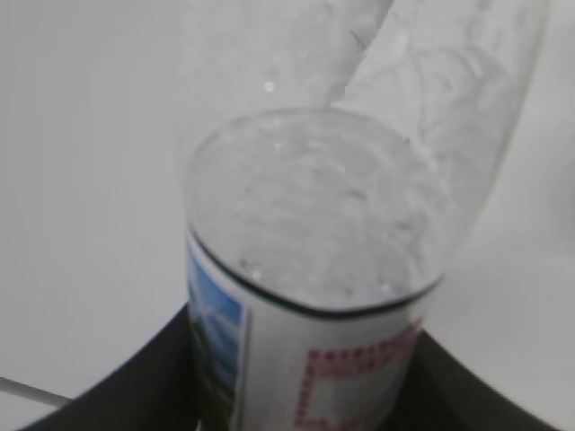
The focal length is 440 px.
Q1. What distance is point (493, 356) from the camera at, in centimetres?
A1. 20.1 centimetres

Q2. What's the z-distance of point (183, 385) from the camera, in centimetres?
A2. 8.9 centimetres

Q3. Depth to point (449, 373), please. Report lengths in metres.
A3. 0.083 metres

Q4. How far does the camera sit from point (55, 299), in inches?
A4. 12.1 inches

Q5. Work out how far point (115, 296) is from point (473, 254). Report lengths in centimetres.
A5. 25.0 centimetres

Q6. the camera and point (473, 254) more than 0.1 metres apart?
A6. yes

